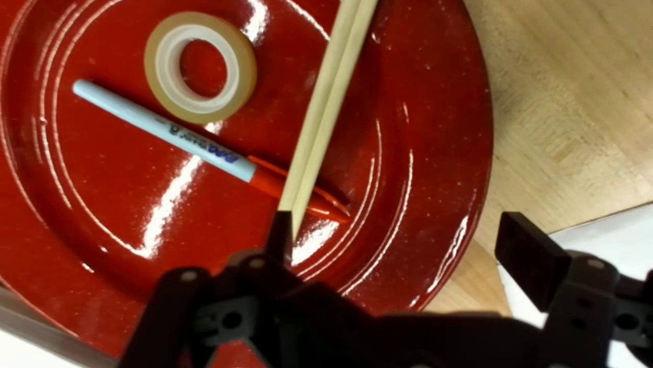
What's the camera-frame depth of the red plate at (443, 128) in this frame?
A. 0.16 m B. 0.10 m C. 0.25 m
A. 0.16 m
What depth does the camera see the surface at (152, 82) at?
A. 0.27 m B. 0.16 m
B. 0.16 m
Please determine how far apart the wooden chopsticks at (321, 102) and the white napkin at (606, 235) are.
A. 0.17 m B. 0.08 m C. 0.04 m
A. 0.17 m
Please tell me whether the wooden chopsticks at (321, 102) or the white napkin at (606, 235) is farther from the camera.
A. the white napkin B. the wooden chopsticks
A. the white napkin
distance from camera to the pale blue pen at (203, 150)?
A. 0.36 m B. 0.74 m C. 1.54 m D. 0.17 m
D. 0.17 m
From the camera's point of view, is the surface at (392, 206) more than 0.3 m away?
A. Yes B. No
B. No
